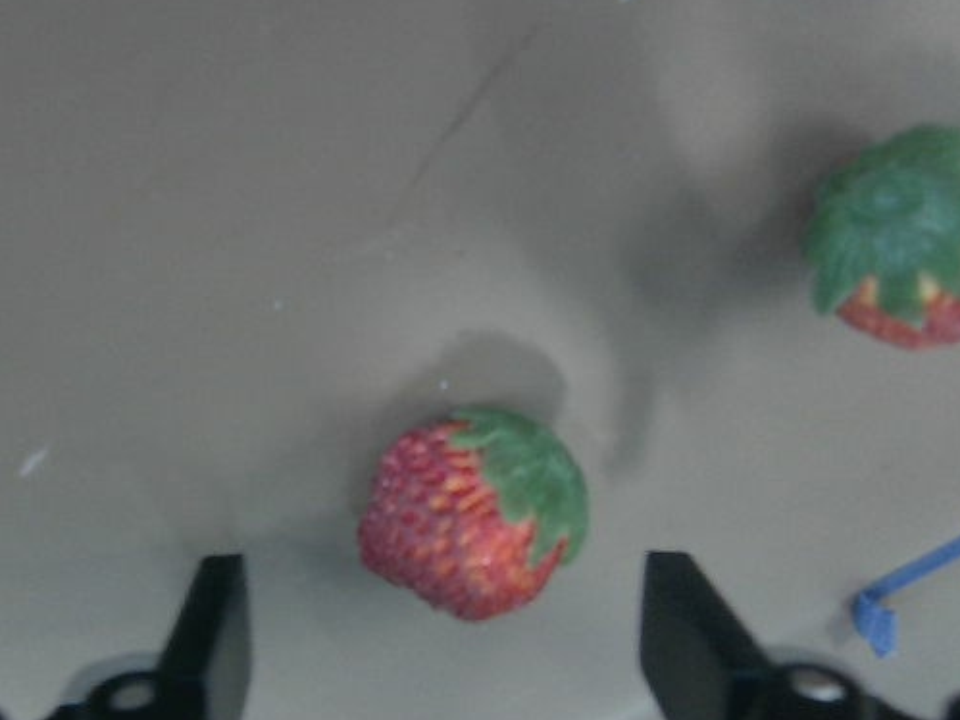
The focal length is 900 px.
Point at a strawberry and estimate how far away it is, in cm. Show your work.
Position in the image: (480, 507)
Endpoints: (381, 463), (571, 558)
Size in the image = sqrt((571 - 381)^2 + (558 - 463)^2) = 212 px
True size ≈ 3.2 cm
Depth = focal length * true size / size in the image = 900 * 3.2 / 212 = 13.6 cm
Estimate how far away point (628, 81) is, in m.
0.118
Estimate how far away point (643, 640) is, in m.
0.153
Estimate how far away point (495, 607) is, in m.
0.134
